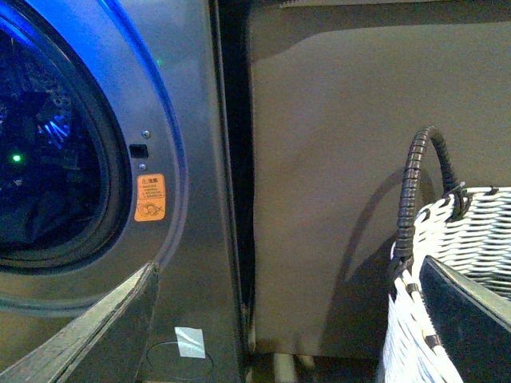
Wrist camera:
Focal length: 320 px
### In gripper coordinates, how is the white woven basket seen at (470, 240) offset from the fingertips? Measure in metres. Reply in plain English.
The TCP reaches the white woven basket seen at (470, 240) after a tool-frame translation of 0.227 meters right, 0.146 meters down and 0.199 meters forward.

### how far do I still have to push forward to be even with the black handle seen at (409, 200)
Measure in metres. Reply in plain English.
For the fingertips to be even with the black handle seen at (409, 200), the arm must advance 0.105 meters.

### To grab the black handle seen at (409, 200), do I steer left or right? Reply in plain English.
Relative to the gripper, the black handle seen at (409, 200) is on the right.

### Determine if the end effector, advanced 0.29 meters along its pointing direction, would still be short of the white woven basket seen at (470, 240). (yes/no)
No

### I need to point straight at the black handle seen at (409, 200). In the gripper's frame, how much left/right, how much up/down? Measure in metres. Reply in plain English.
Aligning the claw with the black handle seen at (409, 200) in the gripper's own frame takes 0.094 meters right and 0.039 meters down.

